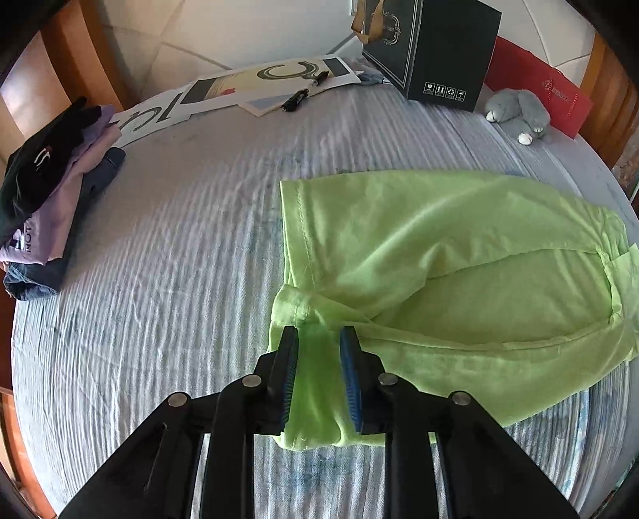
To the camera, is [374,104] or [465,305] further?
[374,104]

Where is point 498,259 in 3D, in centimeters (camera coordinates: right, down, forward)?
(14.0, -0.2, 15.7)

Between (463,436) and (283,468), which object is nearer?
(463,436)

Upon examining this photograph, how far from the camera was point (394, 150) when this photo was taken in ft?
0.730

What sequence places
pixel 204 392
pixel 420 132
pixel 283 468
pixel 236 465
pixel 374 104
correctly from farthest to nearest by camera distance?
pixel 374 104 → pixel 420 132 → pixel 204 392 → pixel 283 468 → pixel 236 465

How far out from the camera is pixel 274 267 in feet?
0.552

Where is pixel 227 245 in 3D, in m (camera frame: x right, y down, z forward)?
(-0.070, -0.011, 0.179)

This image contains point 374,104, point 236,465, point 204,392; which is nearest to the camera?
point 236,465

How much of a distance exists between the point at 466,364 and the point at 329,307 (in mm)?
91

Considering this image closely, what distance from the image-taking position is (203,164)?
0.228 metres

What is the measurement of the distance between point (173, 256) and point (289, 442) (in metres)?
0.161

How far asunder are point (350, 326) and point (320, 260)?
0.167ft

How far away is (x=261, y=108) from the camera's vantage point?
0.896 ft

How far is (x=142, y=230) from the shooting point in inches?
7.65

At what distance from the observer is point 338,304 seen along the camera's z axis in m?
0.132

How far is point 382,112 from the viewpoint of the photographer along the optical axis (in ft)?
0.852

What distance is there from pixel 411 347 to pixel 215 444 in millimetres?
111

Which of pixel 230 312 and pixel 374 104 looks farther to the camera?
pixel 374 104

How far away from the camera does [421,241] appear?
0.503 feet

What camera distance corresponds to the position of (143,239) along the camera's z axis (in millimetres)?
189

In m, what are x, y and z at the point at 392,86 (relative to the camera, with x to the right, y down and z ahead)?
(0.112, -0.272, 0.304)

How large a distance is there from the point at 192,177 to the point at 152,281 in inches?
4.55

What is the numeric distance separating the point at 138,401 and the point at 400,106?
41.5 cm
